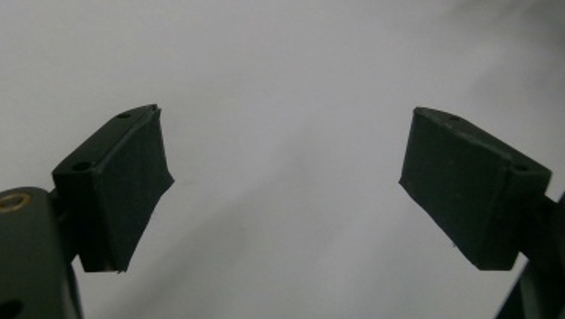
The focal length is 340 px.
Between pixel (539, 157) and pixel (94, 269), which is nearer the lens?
Pixel (94, 269).

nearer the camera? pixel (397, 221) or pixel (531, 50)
Pixel (397, 221).

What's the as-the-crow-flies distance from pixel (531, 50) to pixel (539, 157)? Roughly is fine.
0.11 metres.

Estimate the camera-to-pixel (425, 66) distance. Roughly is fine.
0.23 metres.

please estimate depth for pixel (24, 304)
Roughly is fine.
0.05 metres.

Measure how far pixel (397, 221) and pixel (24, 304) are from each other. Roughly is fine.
0.15 metres.

